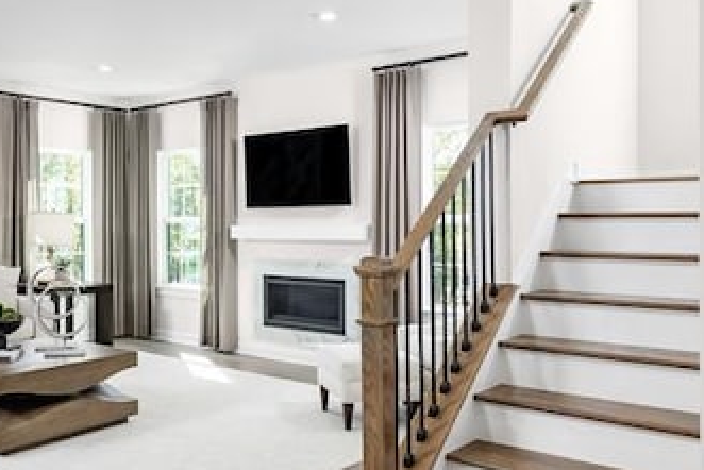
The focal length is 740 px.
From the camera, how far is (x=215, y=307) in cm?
730

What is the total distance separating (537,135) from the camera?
3.71 meters

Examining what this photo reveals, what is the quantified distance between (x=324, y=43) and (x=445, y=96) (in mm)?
1031

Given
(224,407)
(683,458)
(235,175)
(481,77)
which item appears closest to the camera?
(683,458)

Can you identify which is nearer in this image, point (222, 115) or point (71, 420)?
point (71, 420)

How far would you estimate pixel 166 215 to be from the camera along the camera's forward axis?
26.1 feet

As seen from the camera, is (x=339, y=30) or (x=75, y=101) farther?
(x=75, y=101)

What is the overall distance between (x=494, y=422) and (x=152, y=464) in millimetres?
1800

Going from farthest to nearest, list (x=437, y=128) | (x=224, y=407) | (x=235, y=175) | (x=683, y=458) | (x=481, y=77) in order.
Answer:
(x=235, y=175) → (x=437, y=128) → (x=224, y=407) → (x=481, y=77) → (x=683, y=458)

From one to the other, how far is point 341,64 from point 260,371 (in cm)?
275

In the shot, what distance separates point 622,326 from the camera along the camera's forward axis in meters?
3.24

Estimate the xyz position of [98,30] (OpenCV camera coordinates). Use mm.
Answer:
(-1817, -1468, 5073)

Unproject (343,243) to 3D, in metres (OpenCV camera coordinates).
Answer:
(-0.10, 0.07, 6.48)

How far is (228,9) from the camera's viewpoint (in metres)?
4.72

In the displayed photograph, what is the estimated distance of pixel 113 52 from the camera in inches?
226

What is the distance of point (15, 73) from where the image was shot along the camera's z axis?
20.7 feet

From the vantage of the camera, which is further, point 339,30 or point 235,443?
point 339,30

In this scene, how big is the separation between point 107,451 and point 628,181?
10.0 feet

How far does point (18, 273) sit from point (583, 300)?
192 inches

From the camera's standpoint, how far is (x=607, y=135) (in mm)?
4637

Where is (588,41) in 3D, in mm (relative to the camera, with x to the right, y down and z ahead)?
(1299, -1092, 4395)

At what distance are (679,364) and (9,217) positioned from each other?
5.78 m

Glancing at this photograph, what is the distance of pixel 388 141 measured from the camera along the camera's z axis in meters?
6.05
